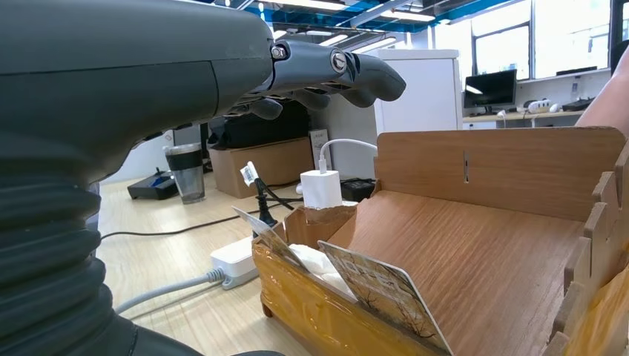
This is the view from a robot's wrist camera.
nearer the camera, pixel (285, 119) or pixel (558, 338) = pixel (558, 338)
